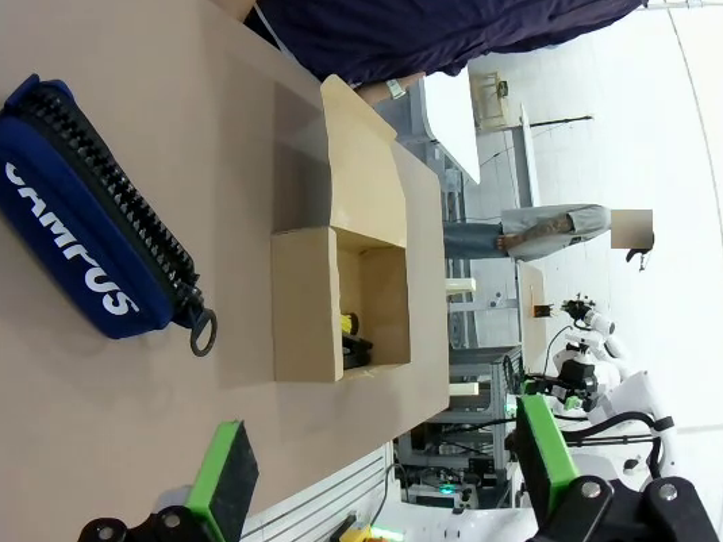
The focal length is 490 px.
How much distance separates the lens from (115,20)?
0.38 meters

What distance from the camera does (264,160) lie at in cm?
59.0

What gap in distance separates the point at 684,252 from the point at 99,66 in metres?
4.29

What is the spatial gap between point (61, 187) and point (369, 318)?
1.875ft

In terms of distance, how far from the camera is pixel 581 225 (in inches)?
104.82

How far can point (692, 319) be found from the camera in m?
3.44

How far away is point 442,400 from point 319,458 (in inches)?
22.29

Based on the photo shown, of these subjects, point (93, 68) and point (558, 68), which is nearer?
point (93, 68)

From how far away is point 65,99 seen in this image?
0.903 feet

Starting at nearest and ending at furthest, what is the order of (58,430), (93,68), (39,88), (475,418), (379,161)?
(39,88) < (58,430) < (93,68) < (379,161) < (475,418)

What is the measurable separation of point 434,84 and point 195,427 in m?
1.19

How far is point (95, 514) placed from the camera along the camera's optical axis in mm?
330

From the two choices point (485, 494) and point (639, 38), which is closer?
point (485, 494)

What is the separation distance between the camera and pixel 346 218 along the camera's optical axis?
59.4 centimetres

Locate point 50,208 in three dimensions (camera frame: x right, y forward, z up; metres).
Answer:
(-0.211, 0.285, 0.043)

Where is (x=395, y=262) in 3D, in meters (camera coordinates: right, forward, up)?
(0.054, 0.781, 0.013)

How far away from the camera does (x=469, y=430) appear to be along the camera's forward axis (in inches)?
107.48

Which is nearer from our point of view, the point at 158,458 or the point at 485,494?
the point at 158,458

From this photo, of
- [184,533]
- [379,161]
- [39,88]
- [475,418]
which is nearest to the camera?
[184,533]

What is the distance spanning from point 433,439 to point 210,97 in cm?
278.1

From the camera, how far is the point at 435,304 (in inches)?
45.06

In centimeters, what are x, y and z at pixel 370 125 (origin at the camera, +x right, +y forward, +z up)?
(1.3, 70.7, 21.7)

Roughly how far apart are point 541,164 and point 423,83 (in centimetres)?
320.1
